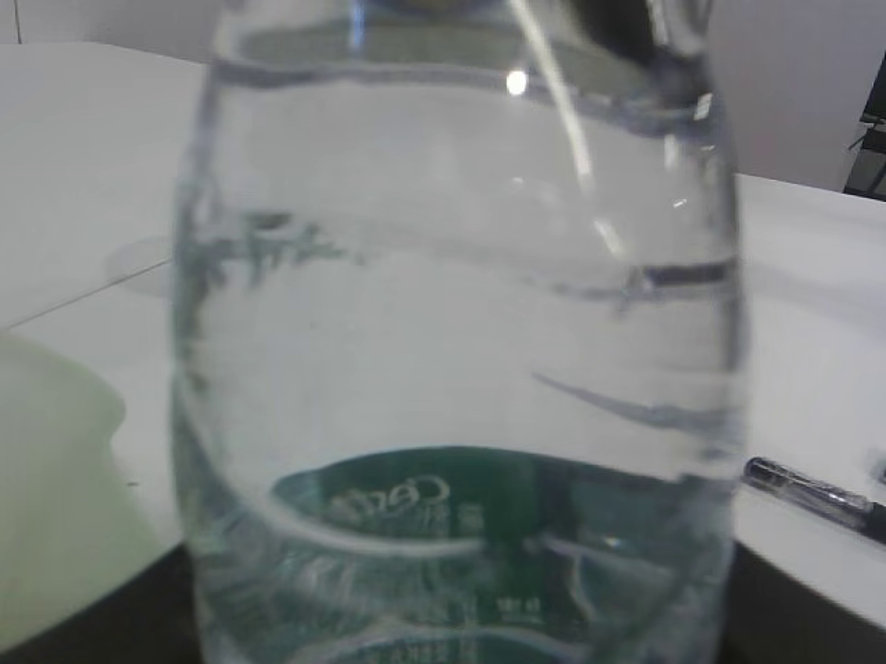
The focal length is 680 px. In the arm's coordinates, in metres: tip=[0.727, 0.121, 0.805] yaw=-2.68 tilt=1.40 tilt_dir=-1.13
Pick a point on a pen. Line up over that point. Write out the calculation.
Pen: at (818, 497)
Spot straight below the gripper: below the image
Offset right in the image ≈ 0.133 m
Offset up in the image ≈ 0.078 m
Image right, in the arm's axes = (cos(yaw), sin(yaw)) = (cos(-2.68), sin(-2.68)) = (-0.895, -0.445)
Image up, in the arm's axes = (-sin(yaw), cos(yaw)) = (0.445, -0.895)
Move = offset right * image right + offset up * image up = 0.133 * (-0.895, -0.445) + 0.078 * (0.445, -0.895) = (-0.084, -0.129) m
Target = tip + move = (0.727, 0.121) + (-0.084, -0.129) = (0.643, -0.008) m
Distance to move = sqrt((-0.084)^2 + (-0.129)^2) = 0.154 m
Lined up already (within 0.02 m)? 0.154 >= 0.02, so no
